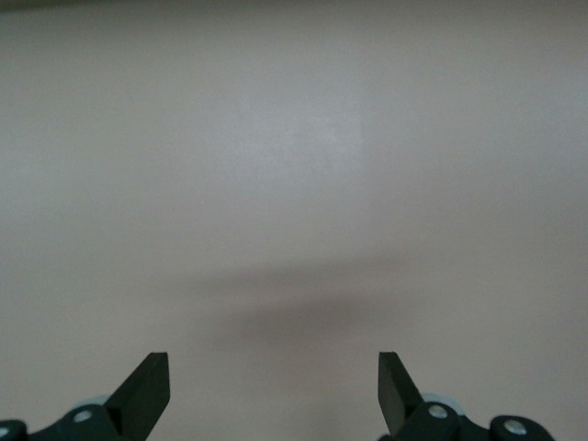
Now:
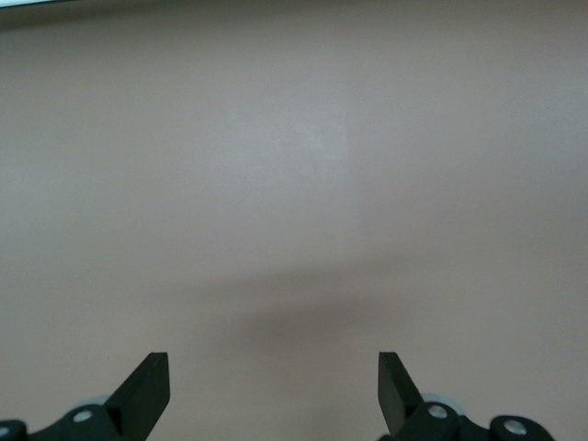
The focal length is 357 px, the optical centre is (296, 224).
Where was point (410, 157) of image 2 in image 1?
[424, 153]
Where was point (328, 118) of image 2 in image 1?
[342, 111]
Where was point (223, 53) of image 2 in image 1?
[238, 41]
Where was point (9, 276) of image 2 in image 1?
[14, 261]
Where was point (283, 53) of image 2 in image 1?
[299, 43]
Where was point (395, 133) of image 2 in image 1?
[410, 128]
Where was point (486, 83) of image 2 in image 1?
[504, 80]
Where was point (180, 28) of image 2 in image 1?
[195, 14]
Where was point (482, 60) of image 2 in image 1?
[501, 56]
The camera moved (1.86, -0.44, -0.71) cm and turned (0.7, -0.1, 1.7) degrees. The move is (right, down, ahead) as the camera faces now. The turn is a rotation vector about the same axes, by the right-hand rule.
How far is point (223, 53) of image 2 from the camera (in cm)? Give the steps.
In image 1: (238, 41)
Lens distortion: small
Without the rotation = (238, 41) rotated by (-0.7, 0.1, -1.7) degrees = (234, 48)
Shift in x = 234 - 223 = 11 px
Pixels from centre = 234 - 296 = -62 px
Depth = (focal length * move right - pixels from centre * move ahead) / shift = (357 * 1.86 - (-62) * (-0.71)) / 11 = (664.02 - 44.02) / 11 = 620 / 11 = 56.4 cm
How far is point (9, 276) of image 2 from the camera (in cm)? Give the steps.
In image 1: (14, 261)
Lens distortion: small
Without the rotation = (14, 261) rotated by (-0.7, 0.1, -1.7) degrees = (16, 274)
Shift in x = 16 - 9 = 7 px, too small to triangulate
Estimated depth: about 60.5 cm
